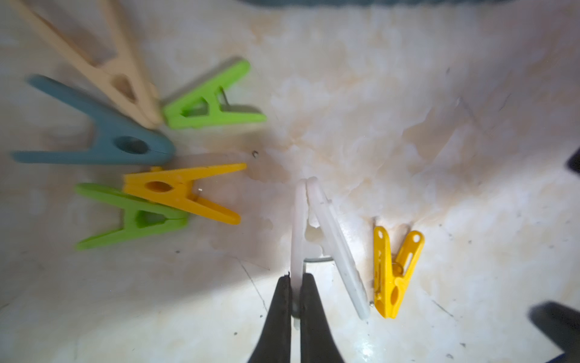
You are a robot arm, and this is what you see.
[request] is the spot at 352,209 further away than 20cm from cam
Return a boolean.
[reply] False
